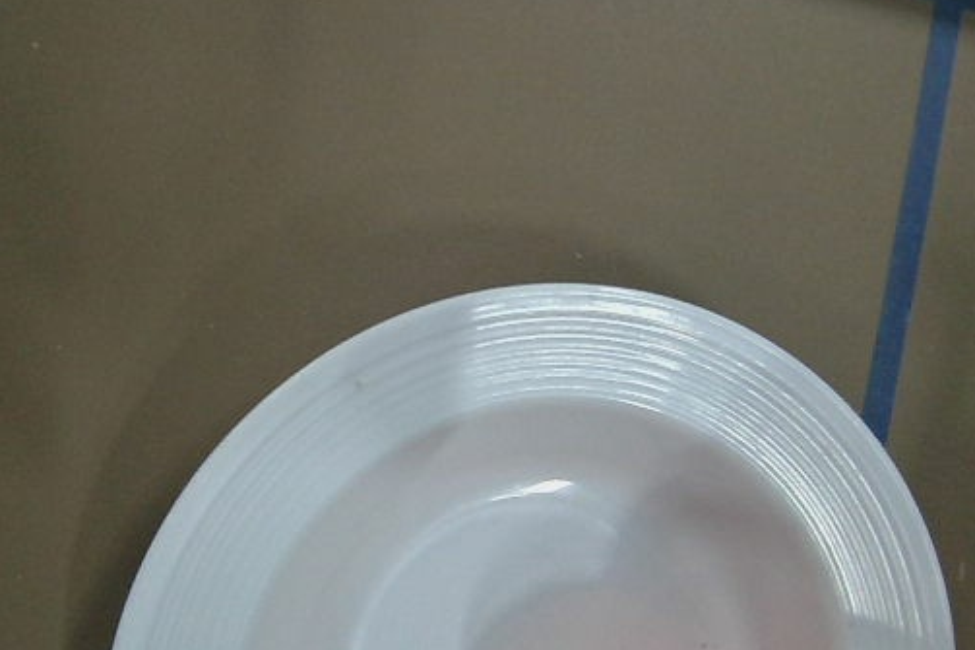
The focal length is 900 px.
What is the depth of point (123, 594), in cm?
24.5
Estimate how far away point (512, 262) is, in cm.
26.2
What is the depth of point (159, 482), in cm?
24.7
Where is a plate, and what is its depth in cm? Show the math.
Pixel: (532, 493)
Opposite edges: (159, 532), (925, 532)
Apparent span = 925 - 159 = 766 px
Physical span ≈ 20.2 cm
Depth = focal length × physical span / apparent span = 900 × 20.2 / 766 = 23.7 cm
